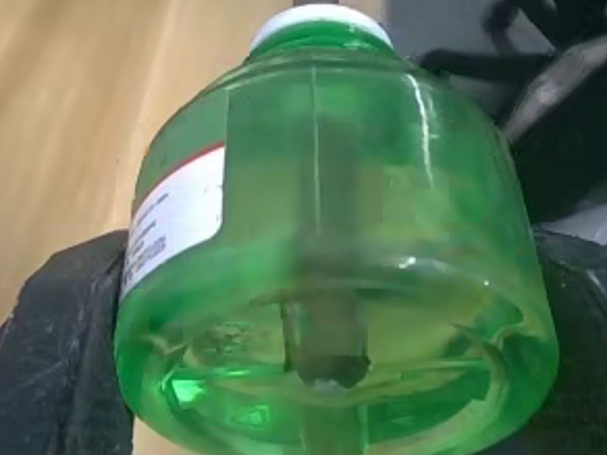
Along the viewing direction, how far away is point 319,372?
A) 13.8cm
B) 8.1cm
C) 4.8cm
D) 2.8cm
B

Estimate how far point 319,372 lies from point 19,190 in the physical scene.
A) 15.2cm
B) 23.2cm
B

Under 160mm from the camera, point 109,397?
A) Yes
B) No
A

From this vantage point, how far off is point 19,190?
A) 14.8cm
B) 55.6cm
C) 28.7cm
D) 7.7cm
C

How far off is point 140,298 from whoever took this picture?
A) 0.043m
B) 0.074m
B

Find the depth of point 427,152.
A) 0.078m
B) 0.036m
A

